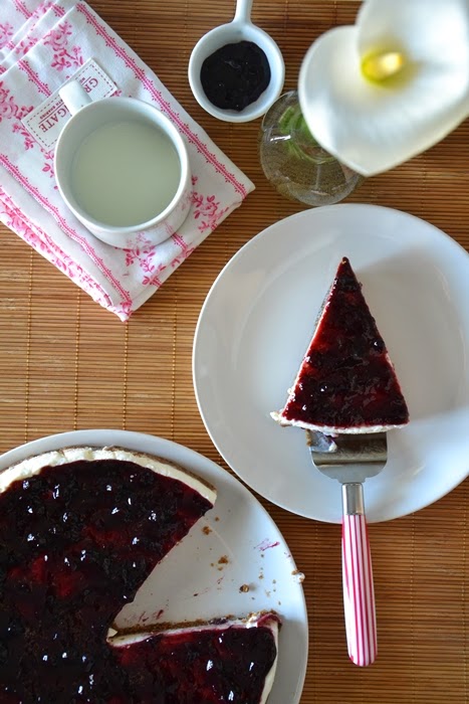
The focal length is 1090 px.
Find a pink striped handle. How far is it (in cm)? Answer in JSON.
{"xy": [359, 590], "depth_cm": 70.4}
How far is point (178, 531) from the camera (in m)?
0.72
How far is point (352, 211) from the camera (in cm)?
72.3
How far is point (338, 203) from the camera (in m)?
0.74
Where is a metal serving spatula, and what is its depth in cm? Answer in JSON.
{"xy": [355, 531], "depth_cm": 70.6}
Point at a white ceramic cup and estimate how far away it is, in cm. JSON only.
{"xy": [123, 171], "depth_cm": 69.9}
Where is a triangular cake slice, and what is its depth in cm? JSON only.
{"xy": [344, 369], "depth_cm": 71.0}
